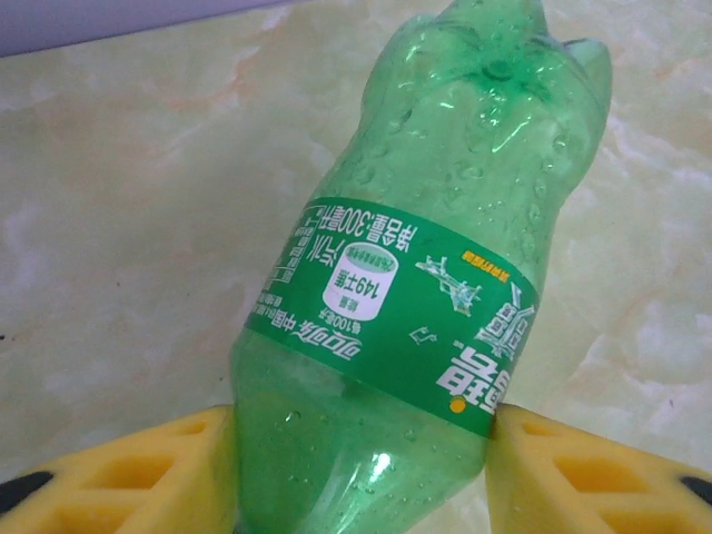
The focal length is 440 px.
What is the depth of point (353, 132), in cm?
16.4
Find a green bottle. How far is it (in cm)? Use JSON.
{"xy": [423, 278], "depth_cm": 7.8}
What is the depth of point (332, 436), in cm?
7.4
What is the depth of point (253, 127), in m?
0.156
